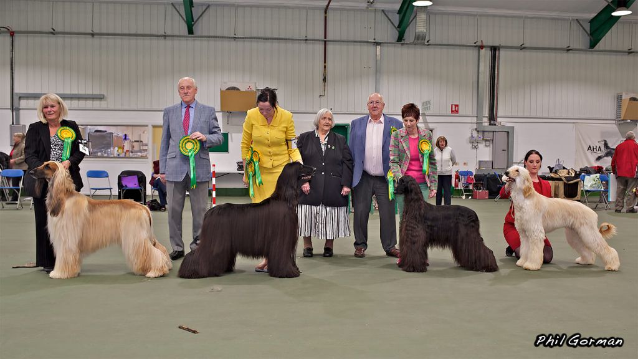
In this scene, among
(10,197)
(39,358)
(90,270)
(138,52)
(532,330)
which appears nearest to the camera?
(39,358)

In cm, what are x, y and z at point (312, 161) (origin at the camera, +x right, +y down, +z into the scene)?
(-7, -19, 516)

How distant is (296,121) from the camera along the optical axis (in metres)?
15.2

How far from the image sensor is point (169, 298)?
3486 mm

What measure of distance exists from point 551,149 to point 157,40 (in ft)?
42.3

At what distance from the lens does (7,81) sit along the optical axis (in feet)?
47.0

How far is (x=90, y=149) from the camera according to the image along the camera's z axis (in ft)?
48.2

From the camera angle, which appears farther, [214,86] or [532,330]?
[214,86]

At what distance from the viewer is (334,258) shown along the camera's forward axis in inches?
205

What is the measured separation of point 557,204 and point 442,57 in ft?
38.1

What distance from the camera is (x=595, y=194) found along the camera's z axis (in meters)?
16.1

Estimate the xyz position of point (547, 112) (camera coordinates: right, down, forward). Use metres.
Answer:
(7.45, -2.18, 15.92)

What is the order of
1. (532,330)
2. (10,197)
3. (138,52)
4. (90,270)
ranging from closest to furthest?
(532,330), (90,270), (10,197), (138,52)

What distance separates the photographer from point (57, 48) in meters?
14.4

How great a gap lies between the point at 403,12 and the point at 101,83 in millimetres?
9222

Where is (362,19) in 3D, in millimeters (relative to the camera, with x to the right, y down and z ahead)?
(1337, -4953, 15109)

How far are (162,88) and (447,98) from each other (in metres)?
8.84

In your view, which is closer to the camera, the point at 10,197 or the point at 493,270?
the point at 493,270

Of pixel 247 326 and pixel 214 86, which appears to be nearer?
pixel 247 326

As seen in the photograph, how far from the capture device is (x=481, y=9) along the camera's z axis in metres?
15.3

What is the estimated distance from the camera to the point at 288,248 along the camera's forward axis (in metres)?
4.12

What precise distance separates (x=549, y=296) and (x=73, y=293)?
3514mm

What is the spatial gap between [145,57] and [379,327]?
1373cm
